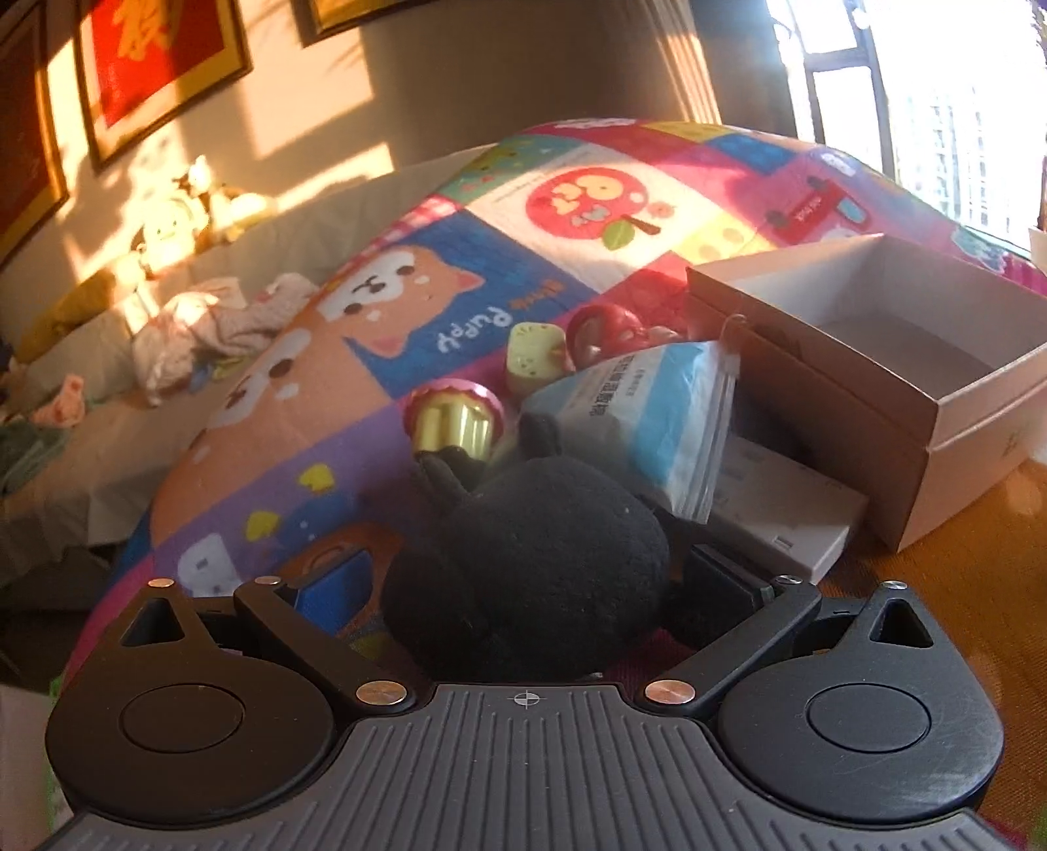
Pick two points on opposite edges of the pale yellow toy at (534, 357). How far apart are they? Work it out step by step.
Physical span ≈ 4.0 cm
Edge pixels: (505, 365), (565, 349)
Span in the image = √((565 - 505)² + (365 - 349)²) = 62 px
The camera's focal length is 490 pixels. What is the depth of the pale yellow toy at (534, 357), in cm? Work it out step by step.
Depth = focal length × physical span / span in the image = 490 × 4.0 / 62 = 31.6 cm
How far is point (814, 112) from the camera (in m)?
2.297
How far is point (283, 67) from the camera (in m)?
1.007
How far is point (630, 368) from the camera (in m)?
0.207
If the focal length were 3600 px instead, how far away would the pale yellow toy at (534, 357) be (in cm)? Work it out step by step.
Depth = focal length × physical span / span in the image = 3600 × 4.0 / 62 = 232.3 cm
